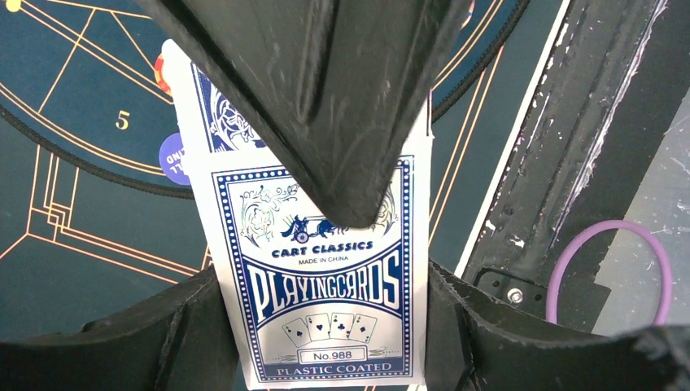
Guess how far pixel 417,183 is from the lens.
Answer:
93 millimeters.
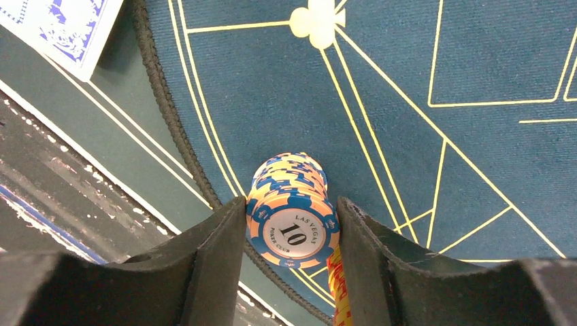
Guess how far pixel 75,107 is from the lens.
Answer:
170 millimeters.
